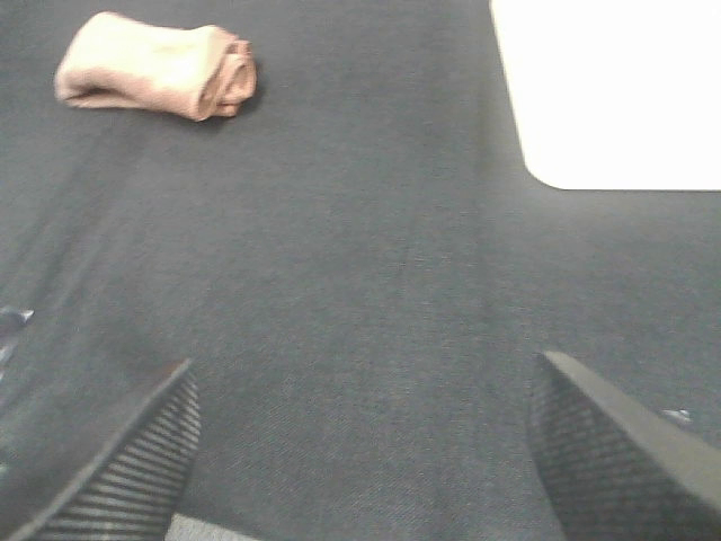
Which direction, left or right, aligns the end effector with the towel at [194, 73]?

left

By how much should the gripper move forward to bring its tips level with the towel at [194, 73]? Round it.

0.41 meters

